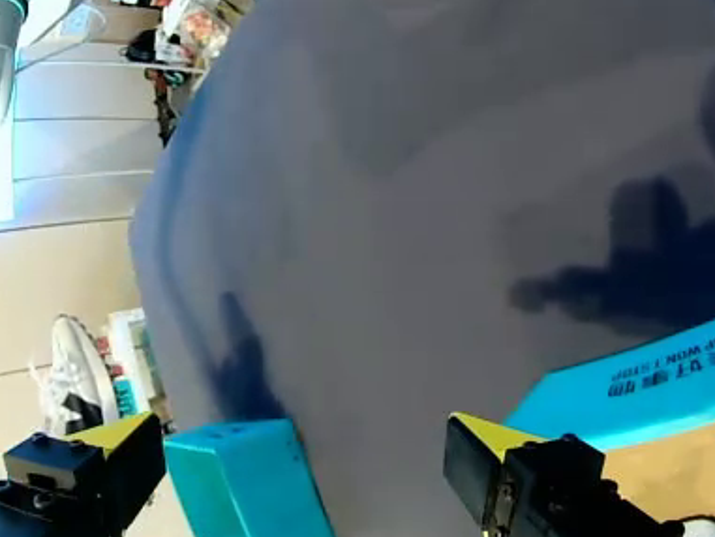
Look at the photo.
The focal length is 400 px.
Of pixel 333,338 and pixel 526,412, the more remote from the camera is pixel 333,338.
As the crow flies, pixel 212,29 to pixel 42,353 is 2169 millimetres.
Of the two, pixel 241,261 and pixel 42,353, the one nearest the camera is pixel 241,261.
